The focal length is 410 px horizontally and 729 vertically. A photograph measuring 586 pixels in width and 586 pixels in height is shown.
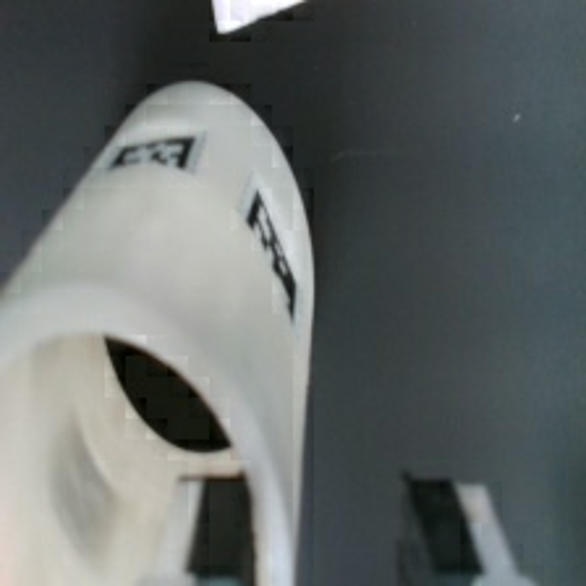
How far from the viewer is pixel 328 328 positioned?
0.170 m

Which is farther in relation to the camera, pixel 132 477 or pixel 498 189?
pixel 498 189

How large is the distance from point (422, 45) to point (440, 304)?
58mm

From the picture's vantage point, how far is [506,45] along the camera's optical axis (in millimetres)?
157

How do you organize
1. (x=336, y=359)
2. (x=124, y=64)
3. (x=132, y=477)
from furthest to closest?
(x=336, y=359)
(x=124, y=64)
(x=132, y=477)

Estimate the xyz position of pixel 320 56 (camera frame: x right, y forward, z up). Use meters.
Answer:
(0.009, 0.154, 0.049)

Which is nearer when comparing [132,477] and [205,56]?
[132,477]

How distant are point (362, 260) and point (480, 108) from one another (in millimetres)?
55

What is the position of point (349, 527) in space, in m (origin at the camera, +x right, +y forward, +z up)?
(0.023, 0.185, -0.060)

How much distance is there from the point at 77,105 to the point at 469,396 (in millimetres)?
169

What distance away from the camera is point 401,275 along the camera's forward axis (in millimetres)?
168

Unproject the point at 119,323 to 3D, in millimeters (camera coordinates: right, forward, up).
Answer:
(-30, 69, -3)

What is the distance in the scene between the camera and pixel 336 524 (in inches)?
7.25

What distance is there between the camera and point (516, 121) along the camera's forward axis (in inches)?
6.35

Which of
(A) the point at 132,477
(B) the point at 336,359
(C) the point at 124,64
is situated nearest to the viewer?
(A) the point at 132,477

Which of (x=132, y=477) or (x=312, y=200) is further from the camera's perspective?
(x=312, y=200)

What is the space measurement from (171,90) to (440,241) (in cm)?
10.8

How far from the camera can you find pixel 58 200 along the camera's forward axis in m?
0.157

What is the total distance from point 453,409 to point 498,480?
3.0cm

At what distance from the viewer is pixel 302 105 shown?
15.6cm

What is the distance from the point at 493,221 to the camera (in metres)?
0.167

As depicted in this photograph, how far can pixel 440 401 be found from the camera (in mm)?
178

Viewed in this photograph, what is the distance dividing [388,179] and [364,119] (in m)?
0.016
